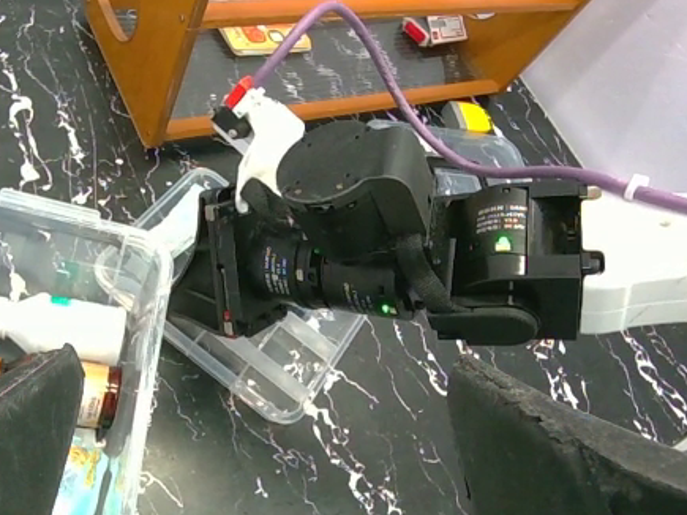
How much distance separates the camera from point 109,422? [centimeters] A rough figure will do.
approximately 41 cm

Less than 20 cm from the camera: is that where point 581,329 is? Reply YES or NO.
NO

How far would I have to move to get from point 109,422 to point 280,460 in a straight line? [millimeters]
approximately 141 mm

